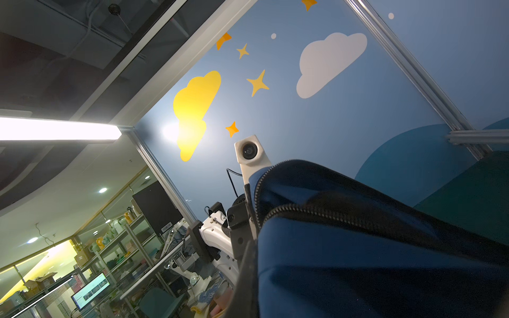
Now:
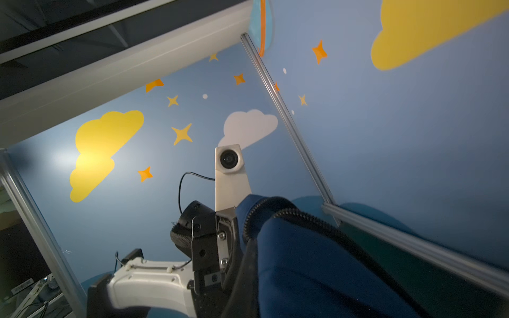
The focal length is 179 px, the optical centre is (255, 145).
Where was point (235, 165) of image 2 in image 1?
moved
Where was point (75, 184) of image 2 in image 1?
[182, 146]
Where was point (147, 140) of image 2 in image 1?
[227, 97]
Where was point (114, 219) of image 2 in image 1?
[215, 173]
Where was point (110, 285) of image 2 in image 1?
moved
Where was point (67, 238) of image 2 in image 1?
[187, 190]
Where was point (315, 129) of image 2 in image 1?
[436, 22]
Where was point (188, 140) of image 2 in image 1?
[264, 88]
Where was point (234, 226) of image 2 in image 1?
moved
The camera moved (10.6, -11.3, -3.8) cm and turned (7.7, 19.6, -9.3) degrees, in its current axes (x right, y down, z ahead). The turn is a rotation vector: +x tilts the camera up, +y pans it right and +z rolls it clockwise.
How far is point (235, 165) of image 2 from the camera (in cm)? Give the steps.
Same point in image 1: it moved, so can't triangulate
Depth by eye ≈ 20.9 cm
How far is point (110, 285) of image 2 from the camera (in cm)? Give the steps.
Same point in image 1: it moved, so can't triangulate
Depth by eye ≈ 31.0 cm
